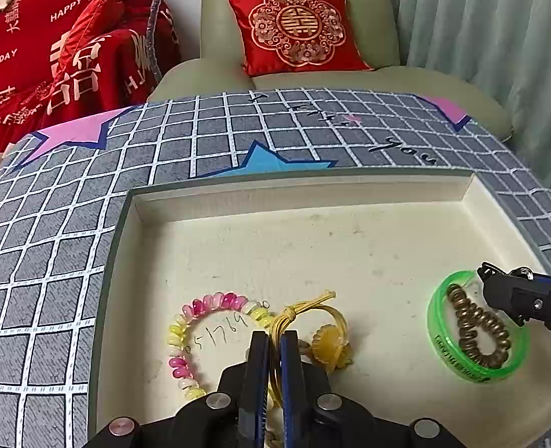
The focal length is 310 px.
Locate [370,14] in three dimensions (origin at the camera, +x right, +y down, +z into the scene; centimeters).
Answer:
(36.1, -82.8, 97.7)

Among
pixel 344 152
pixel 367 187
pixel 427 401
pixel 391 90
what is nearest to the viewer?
pixel 427 401

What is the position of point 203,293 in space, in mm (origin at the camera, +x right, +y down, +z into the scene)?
(-43, 41, 181)

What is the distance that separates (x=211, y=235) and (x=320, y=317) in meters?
0.095

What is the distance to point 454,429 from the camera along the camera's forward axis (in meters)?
0.119

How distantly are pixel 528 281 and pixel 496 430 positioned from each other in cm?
8.8

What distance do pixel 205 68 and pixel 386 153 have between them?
58.6cm

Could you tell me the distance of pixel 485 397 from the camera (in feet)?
0.427

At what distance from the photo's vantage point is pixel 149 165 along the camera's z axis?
0.951 feet

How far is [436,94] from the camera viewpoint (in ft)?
2.521

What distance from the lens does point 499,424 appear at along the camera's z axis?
11.7 centimetres

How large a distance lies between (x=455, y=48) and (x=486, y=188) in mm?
1031

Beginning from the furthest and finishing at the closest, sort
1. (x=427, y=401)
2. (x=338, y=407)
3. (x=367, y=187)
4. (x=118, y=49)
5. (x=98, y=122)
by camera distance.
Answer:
(x=118, y=49) → (x=98, y=122) → (x=367, y=187) → (x=427, y=401) → (x=338, y=407)

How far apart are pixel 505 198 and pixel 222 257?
0.316 m

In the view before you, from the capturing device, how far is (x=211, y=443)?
5.9 cm

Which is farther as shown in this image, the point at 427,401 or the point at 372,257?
the point at 372,257

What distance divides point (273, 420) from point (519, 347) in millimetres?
157

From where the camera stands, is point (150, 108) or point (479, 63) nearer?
point (150, 108)

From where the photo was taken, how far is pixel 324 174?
22.5 cm

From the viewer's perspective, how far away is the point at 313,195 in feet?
0.763

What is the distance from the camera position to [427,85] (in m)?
0.820

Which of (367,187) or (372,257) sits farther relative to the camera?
(367,187)

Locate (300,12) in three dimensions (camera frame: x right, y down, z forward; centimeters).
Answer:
(8.0, -70.0, 85.0)
